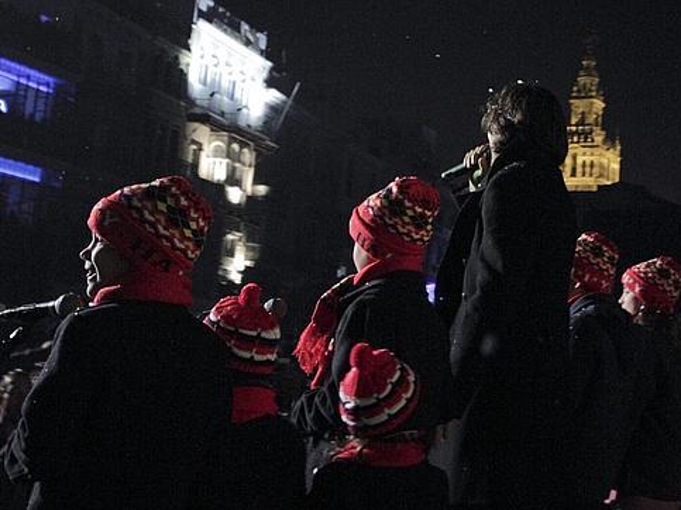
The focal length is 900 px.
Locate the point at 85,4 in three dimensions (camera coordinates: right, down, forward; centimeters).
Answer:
(-953, -936, 3420)

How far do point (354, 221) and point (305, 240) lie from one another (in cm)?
4300

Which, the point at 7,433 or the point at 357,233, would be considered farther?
the point at 7,433

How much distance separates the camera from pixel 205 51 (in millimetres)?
41422

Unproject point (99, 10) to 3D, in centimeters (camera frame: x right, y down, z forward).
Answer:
(-919, -933, 3488)

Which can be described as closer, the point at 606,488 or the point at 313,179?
the point at 606,488

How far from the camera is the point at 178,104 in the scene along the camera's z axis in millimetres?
39139

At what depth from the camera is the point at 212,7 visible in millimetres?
42353

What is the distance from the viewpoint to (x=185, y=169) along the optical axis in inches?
1538

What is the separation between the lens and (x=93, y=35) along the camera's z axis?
34.4 meters

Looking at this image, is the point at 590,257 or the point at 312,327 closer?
the point at 312,327

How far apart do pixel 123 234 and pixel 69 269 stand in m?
28.8

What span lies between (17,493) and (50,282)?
24.4 meters

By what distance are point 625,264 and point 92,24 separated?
72.3ft

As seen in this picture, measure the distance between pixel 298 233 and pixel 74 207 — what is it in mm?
16122

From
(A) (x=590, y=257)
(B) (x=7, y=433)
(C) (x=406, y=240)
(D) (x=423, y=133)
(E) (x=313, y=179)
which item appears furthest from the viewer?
(D) (x=423, y=133)

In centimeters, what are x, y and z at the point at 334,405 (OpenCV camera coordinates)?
(-2, 61, 370)

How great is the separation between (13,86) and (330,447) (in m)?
30.4

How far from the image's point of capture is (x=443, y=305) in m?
3.75

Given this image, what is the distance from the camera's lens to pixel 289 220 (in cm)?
4663

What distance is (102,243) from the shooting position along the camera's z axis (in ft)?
10.8

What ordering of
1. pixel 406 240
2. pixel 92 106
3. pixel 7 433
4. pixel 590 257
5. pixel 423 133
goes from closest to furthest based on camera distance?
1. pixel 406 240
2. pixel 590 257
3. pixel 7 433
4. pixel 92 106
5. pixel 423 133

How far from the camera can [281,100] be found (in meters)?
46.8
